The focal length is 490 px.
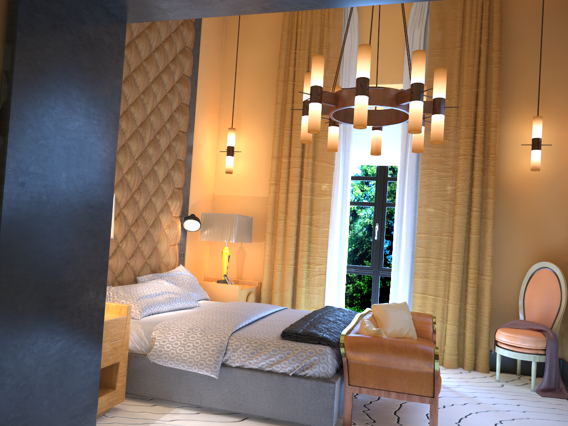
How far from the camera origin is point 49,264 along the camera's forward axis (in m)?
1.81

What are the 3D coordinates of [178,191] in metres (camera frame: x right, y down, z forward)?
(-1.08, -0.33, 5.04)

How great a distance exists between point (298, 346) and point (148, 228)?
210cm

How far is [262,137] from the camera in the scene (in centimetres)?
589

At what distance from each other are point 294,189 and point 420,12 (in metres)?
2.36

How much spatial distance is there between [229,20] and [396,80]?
2213mm

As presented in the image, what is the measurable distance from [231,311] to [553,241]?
11.0 ft

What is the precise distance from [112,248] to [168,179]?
1.05 metres

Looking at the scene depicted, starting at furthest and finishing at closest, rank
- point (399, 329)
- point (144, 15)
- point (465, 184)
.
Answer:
1. point (465, 184)
2. point (399, 329)
3. point (144, 15)

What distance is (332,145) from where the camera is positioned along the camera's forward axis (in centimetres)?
401

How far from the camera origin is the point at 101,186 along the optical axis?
207cm

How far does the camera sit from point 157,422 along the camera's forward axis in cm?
307

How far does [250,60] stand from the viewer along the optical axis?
19.6 feet

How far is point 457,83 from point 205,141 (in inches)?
112

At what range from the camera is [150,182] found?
14.8ft

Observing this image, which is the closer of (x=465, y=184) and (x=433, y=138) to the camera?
(x=433, y=138)

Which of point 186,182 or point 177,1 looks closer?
point 177,1

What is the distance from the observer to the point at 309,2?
188 cm

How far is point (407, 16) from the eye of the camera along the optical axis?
5470mm

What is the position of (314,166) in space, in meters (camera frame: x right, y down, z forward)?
(0.35, -0.64, 5.54)

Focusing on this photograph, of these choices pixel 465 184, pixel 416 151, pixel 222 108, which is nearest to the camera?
pixel 416 151

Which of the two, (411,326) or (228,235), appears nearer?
(411,326)

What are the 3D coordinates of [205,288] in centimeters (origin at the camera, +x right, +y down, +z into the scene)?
(-84, 70, 524)
